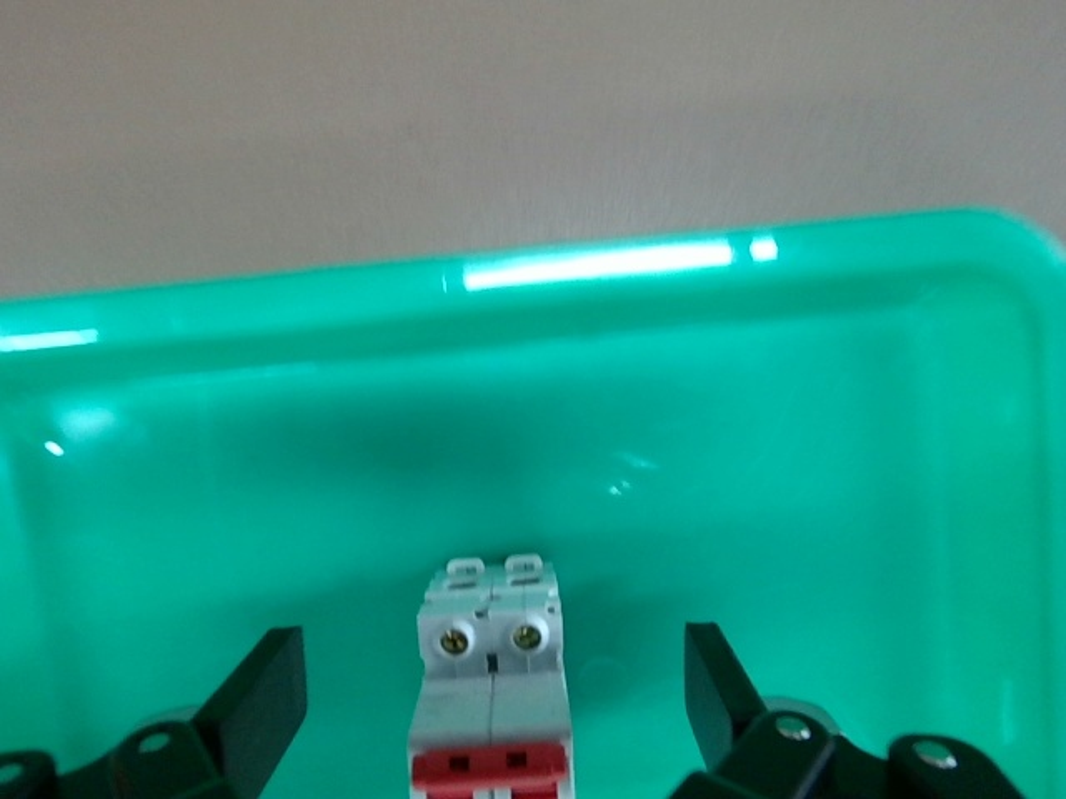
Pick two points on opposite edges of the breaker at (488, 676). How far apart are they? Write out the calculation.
Real span: about 3.4 cm
Edge pixels: (423, 676), (563, 676)
Apparent span = 563 - 423 = 140 px
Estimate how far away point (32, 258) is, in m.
0.19
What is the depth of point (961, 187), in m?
0.19
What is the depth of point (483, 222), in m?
0.19
